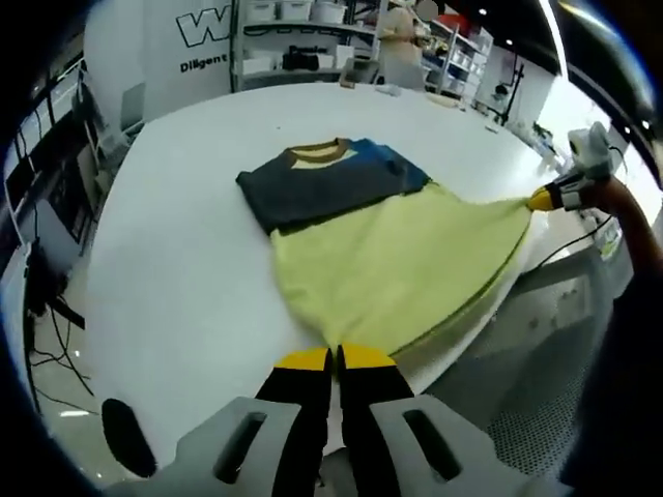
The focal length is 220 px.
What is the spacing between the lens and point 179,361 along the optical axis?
6.58 inches

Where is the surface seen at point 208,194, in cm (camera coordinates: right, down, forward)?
(-21.6, -9.2, 31.9)

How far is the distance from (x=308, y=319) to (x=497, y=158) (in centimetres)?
88.0

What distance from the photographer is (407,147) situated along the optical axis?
1.641 ft

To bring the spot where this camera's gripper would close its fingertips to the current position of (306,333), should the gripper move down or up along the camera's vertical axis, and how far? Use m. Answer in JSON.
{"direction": "down", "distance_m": 0.037}

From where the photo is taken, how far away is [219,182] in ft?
1.109

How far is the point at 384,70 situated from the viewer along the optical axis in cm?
106.5

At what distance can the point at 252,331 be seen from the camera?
0.204m

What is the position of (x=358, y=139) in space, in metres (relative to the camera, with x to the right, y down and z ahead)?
(0.054, -0.266, 0.488)

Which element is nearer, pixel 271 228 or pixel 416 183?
pixel 271 228

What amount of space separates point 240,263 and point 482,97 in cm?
525.7

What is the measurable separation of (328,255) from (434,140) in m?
0.560

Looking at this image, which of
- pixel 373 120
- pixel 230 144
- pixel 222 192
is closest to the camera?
pixel 222 192

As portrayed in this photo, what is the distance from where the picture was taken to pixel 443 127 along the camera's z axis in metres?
0.703

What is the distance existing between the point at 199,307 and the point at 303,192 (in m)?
0.218

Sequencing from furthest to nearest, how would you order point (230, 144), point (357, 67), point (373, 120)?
point (357, 67)
point (373, 120)
point (230, 144)

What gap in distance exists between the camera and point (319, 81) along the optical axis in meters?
2.106

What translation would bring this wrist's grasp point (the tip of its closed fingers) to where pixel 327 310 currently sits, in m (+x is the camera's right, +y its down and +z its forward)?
(-0.006, 0.012, 0.092)

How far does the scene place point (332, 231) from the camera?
29.4 cm

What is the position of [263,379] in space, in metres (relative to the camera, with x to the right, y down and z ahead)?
(-0.071, 0.126, 0.177)

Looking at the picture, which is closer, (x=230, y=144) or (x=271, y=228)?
(x=271, y=228)

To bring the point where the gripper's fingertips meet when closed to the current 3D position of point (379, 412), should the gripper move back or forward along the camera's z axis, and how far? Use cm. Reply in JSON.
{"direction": "back", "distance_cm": 7.1}

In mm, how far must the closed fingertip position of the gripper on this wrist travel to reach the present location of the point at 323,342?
96

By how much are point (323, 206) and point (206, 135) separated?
1.443 ft

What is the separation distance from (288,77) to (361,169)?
2.412 meters

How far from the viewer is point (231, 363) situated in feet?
0.591

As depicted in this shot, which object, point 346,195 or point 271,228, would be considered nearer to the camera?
point 271,228
